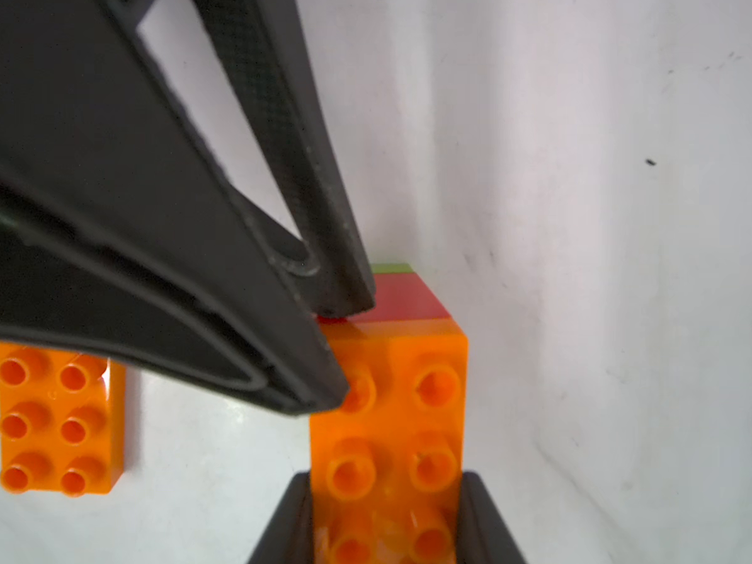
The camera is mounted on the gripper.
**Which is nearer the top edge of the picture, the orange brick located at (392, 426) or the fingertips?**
The orange brick located at (392, 426) is closer to the top edge than the fingertips.

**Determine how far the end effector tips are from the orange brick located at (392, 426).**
The fingertips are 2.7 centimeters from the orange brick located at (392, 426).

